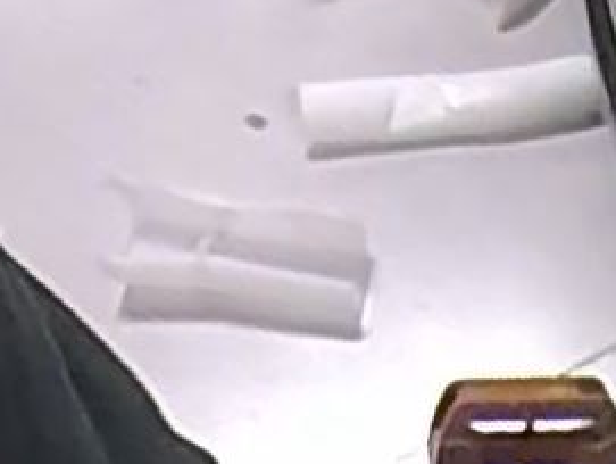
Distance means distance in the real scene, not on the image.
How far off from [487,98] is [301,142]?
0.13 meters

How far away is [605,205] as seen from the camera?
3.223 ft

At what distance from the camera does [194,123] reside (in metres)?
1.07

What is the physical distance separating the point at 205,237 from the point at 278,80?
148 mm

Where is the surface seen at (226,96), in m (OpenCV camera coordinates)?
(-0.055, -0.092, 1.086)

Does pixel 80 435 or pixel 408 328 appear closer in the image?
pixel 80 435

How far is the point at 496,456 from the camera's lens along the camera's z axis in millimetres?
750

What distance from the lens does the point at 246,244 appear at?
3.211 feet

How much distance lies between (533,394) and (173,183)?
0.34 m

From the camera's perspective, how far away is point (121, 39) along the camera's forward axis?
1.12m

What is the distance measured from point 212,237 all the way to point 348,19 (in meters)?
0.21

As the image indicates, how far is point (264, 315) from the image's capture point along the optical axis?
974 millimetres

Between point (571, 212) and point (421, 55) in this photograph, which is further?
point (421, 55)

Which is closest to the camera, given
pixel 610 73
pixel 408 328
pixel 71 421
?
pixel 71 421

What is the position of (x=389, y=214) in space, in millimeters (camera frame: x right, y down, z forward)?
(52, -11, 1011)

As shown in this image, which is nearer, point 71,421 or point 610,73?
point 71,421

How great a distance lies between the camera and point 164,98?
1076mm

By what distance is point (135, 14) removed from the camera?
1.15 metres

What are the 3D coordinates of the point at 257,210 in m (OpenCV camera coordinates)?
(-0.030, -0.013, 0.981)

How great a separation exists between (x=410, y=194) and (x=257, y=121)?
12.4cm

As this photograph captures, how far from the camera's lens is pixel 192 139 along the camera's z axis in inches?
41.63

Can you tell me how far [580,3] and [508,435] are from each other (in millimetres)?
459

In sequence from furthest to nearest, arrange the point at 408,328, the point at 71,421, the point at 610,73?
the point at 610,73, the point at 408,328, the point at 71,421
